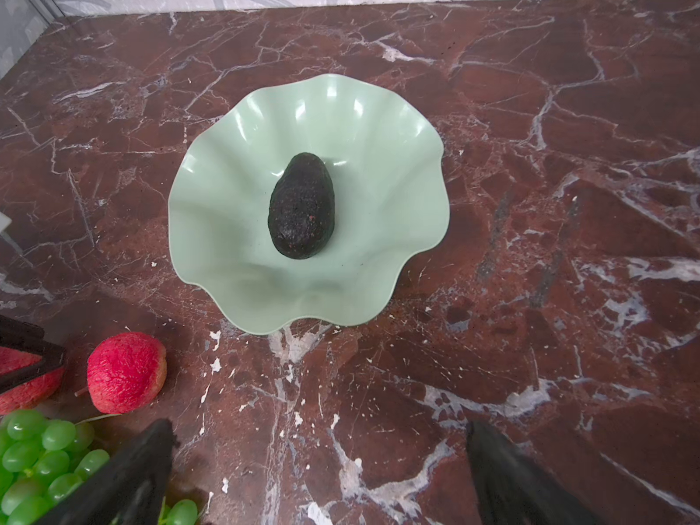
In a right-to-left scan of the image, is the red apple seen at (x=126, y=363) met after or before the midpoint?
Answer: after
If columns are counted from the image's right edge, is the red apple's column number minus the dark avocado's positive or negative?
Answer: positive
